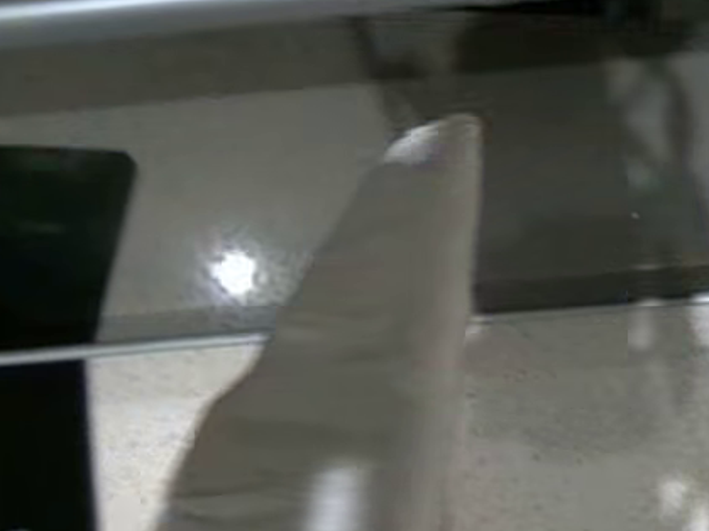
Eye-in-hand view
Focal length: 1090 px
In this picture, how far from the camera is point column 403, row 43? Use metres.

0.254 m.

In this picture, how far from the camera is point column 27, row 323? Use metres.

0.481 m.

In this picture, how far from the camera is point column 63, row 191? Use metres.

0.348 m.

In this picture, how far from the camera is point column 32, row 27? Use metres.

0.249 m.

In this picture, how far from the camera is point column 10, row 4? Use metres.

0.247 m.

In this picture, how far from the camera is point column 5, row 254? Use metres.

0.401 m.

